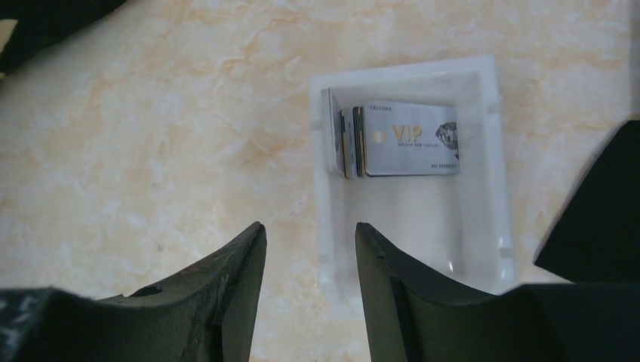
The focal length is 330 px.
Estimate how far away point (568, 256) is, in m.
0.250
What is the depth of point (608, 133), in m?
0.258
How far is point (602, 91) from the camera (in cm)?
26.1
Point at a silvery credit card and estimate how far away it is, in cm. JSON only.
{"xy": [410, 130], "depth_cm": 25.3}
